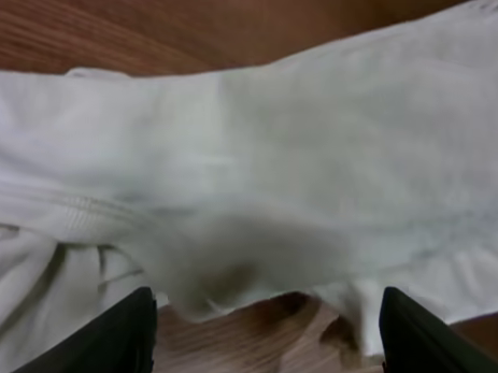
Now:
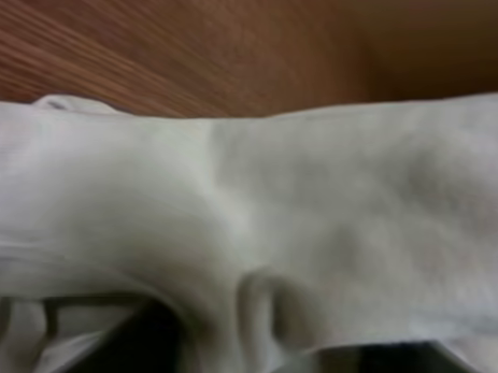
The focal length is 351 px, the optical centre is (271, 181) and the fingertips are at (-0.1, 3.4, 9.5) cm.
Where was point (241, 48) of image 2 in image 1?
[242, 13]
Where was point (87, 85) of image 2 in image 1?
[105, 59]
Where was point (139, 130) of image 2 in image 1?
[152, 90]
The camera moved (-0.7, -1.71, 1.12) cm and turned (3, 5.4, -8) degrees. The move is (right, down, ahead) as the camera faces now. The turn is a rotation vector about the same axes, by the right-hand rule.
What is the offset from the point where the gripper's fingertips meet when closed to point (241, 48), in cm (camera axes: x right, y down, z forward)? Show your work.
Match in image 1: (242, 13)
Lens distortion: small
Corrected for the turn = (242, 13) rotated by (-3, -5.4, 8) degrees = (232, 29)
Disparity in y = 29 - 48 = -19 px
Pixels from centre = 29 - 181 = -152 px
Depth = (focal length * move down - pixels from centre * move ahead) / disparity = (351 * (-1.71) - (-152) * 1.12) / (-19) = (-600.21 - (-170.24)) / (-19) = -429.97 / (-19) = 22.6 cm
Right of the camera = (x - centre x) * depth / focal length = (241 - 271) * 22.6 / 351 = -1.9 cm
Down from the camera = (y - centre y) * depth / focal length = (48 - 181) * 22.6 / 351 = -8.6 cm
From the fingertips = (right, down, depth) - fingertips = (-1.9, -8.6, 22.6) - (-0.1, 3.4, 9.5) = (-1.8, -12.0, 13.1) cm
Between the fingers? no
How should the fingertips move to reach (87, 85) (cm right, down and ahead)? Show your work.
Match in image 1: (105, 59)
Lens distortion: small
Corrected for the turn = (105, 59) rotated by (-3, -5.4, 8) degrees = (85, 49)
Disparity in y = 49 - 85 = -36 px
Pixels from centre = 49 - 181 = -132 px
Depth = (focal length * move down - pixels from centre * move ahead) / disparity = (351 * (-1.71) - (-132) * 1.12) / (-36) = (-600.21 - (-147.84)) / (-36) = -452.37 / (-36) = 12.6 cm
Right of the camera = (x - centre x) * depth / focal length = (87 - 271) * 12.6 / 351 = -6.6 cm
Down from the camera = (y - centre y) * depth / focal length = (85 - 181) * 12.6 / 351 = -3.4 cm
From the fingertips = (right, down, depth) - fingertips = (-6.6, -3.4, 12.6) - (-0.1, 3.4, 9.5) = (-6.5, -6.8, 3.1) cm
Between the fingers? no
